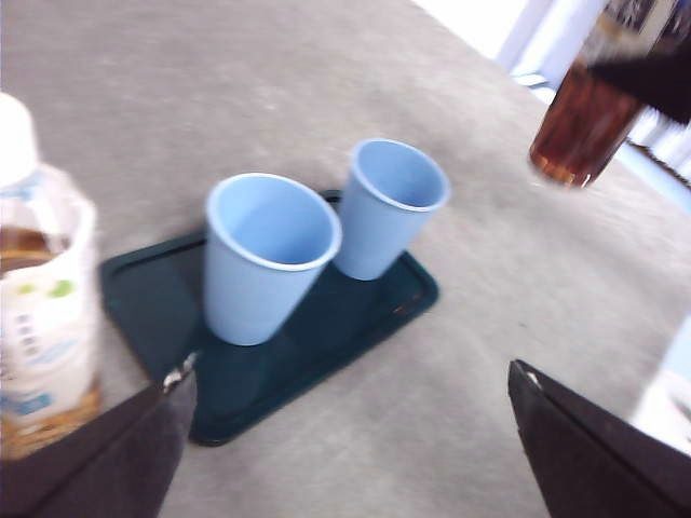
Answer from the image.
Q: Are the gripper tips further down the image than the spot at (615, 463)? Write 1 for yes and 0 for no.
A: 0
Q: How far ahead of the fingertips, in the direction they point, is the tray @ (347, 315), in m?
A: 0.275 meters
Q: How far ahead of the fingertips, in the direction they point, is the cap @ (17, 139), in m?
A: 0.052 meters
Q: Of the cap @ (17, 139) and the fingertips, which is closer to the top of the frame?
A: the cap @ (17, 139)
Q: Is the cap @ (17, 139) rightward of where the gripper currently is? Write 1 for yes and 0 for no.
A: 0
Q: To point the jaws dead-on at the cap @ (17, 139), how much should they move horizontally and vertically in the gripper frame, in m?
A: 0.106 meters to the left / 0.052 meters up
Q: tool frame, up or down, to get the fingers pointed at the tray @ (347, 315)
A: down
